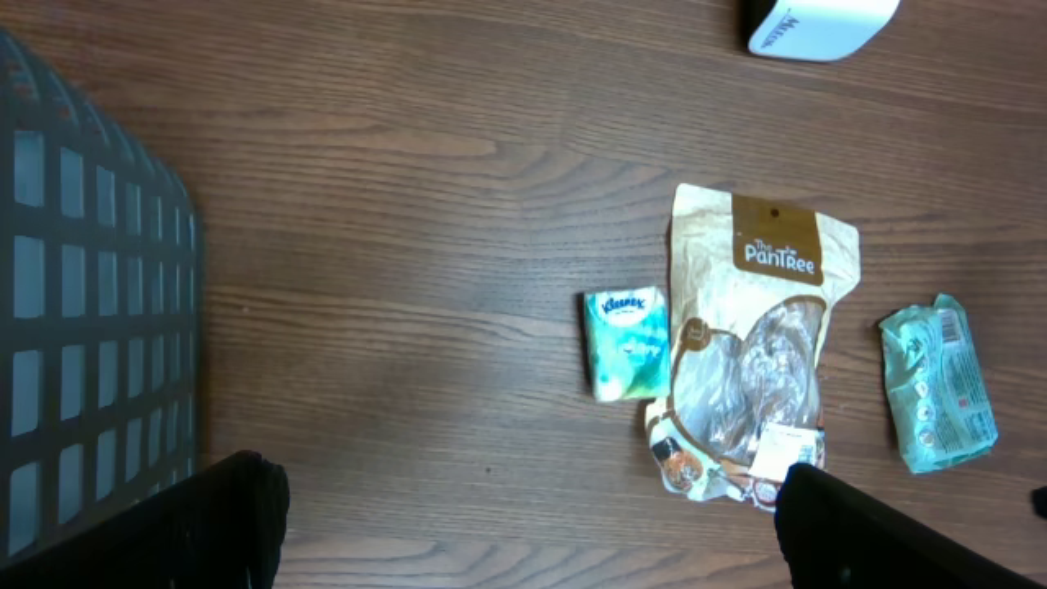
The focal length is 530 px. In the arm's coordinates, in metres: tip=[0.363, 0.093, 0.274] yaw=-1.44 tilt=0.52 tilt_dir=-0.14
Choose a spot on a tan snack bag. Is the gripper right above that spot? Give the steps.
Tan snack bag: pixel (764, 254)
Going straight down, the gripper lands at: (463, 361)
Error right in the image ≈ 0.213 m
Error up in the image ≈ 0.079 m
Image right, in the arm's axes = (cos(yaw), sin(yaw)) = (cos(-1.44), sin(-1.44)) = (0.130, -0.991)
Image up, in the arm's axes = (-sin(yaw), cos(yaw)) = (0.991, 0.130)
Move = error right × image right + error up × image up = 0.213 × (0.130, -0.991) + 0.079 × (0.991, 0.130) = (0.106, -0.201) m
New position = tip + move = (0.363, 0.093) + (0.106, -0.201) = (0.469, -0.108) m
Length of the move = √(0.106² + (-0.201)²) = 0.227 m
Lined up (within 0.02 m)? 0.227 ≥ 0.02, so no
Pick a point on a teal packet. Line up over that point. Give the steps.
Teal packet: pixel (933, 373)
Going straight down, the gripper lands at: (463, 361)
Error right in the image ≈ 0.352 m
Error up in the image ≈ -0.007 m
Image right, in the arm's axes = (cos(yaw), sin(yaw)) = (cos(-1.44), sin(-1.44)) = (0.130, -0.991)
Image up, in the arm's axes = (-sin(yaw), cos(yaw)) = (0.991, 0.130)
Move = error right × image right + error up × image up = 0.352 × (0.130, -0.991) + (-0.007) × (0.991, 0.130) = (0.039, -0.350) m
New position = tip + move = (0.363, 0.093) + (0.039, -0.350) = (0.402, -0.257) m
Length of the move = √(0.039² + (-0.350)²) = 0.352 m
Lined up already (within 0.02 m)? 0.352 ≥ 0.02, so no
